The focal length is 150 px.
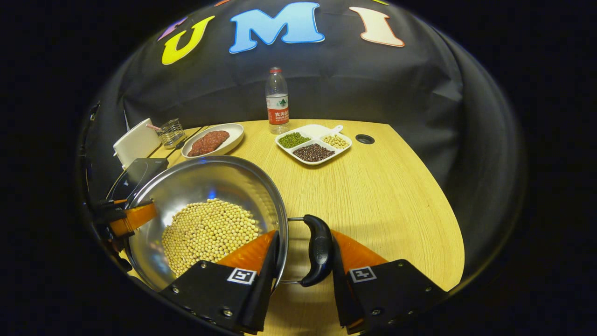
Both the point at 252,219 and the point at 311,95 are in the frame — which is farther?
the point at 311,95

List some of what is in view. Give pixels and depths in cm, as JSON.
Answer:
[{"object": "wooden table", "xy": [382, 186], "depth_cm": 24.2}]

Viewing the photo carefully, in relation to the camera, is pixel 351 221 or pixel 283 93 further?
pixel 283 93

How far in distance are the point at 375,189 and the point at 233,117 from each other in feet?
1.853

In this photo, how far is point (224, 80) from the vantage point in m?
0.403

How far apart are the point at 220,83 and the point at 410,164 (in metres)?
0.678

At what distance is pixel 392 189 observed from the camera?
23.5 centimetres

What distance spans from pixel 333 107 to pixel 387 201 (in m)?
0.394

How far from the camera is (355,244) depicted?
0.105 meters

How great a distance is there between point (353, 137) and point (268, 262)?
0.390m

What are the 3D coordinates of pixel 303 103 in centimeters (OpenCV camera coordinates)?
(1.6, -26.5, 46.3)

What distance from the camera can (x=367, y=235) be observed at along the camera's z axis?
0.174 meters

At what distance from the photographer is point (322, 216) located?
0.207m

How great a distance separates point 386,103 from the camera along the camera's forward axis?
0.408 m

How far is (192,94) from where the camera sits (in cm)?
42.7

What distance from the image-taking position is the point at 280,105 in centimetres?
36.7

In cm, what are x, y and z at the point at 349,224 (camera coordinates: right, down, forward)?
(7.2, 8.5, 19.2)

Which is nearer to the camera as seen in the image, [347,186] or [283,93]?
[347,186]
